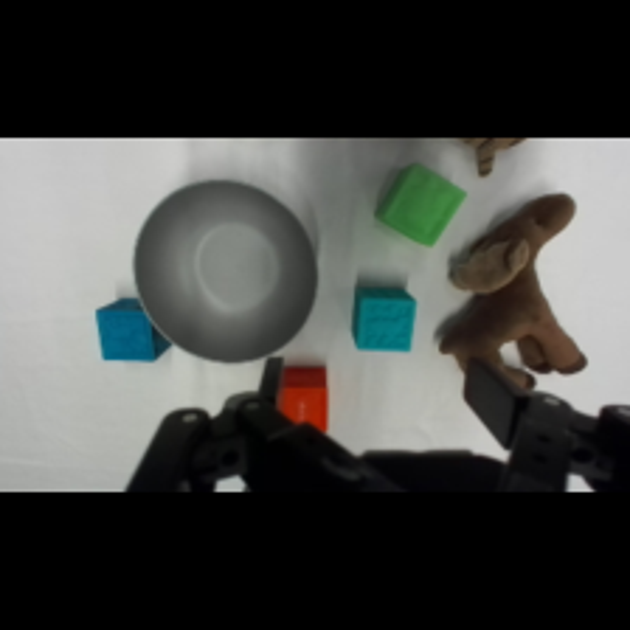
Q: what depth is the deer @ x=513, y=288 at
A: 0.338 meters
Q: If you measured straight from the bowl @ x=226, y=271 to the point at x=257, y=277 with a ruler, what would you get?
A: 0.035 meters
Q: The bowl @ x=226, y=271 is how far from the camera?
A: 0.383 meters
